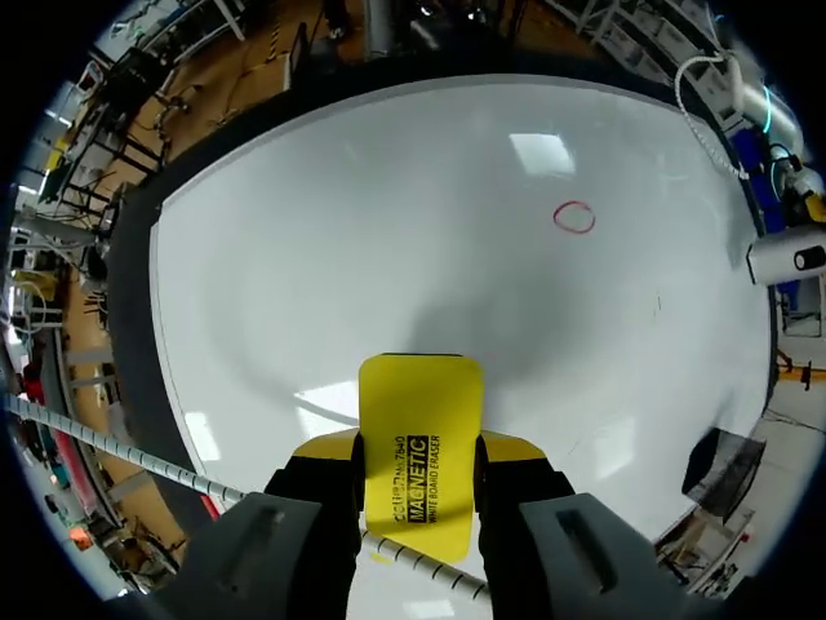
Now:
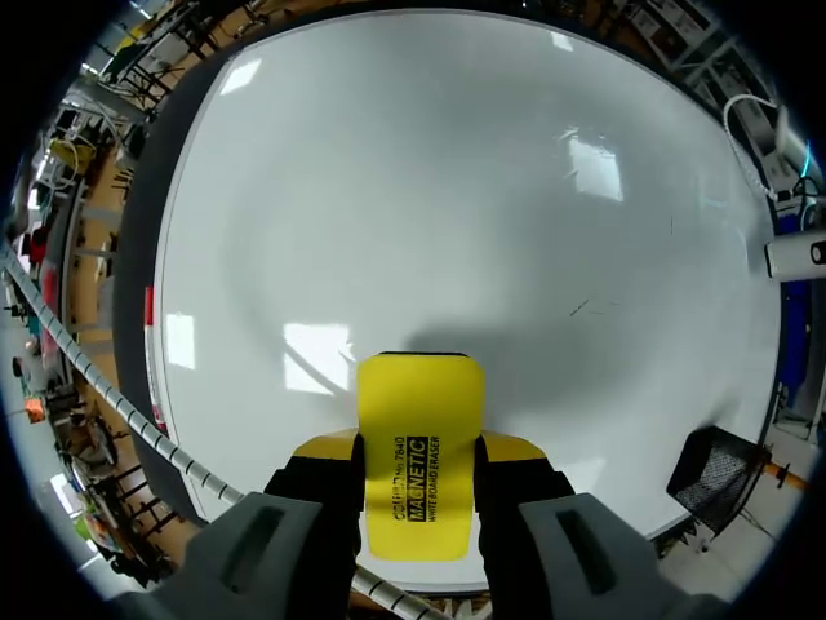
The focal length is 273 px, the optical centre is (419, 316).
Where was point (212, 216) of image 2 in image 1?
[240, 443]
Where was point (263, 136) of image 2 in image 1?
[246, 358]
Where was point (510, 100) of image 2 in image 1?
[492, 247]
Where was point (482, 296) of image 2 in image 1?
hidden
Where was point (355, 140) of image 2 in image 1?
[351, 361]
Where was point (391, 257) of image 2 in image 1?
hidden
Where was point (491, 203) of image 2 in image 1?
[501, 392]
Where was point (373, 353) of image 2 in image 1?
hidden
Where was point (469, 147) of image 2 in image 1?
[468, 340]
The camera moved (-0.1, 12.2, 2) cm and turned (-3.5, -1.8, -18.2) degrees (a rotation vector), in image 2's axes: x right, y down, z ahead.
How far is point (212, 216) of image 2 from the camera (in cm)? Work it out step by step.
Same point in image 1: (240, 443)
Lens distortion: too large to triangulate
Depth by eye ≈ 15.7 cm
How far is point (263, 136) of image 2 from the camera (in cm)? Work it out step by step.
Same point in image 1: (246, 358)
Lens distortion: too large to triangulate
Depth by eye ≈ 15.4 cm
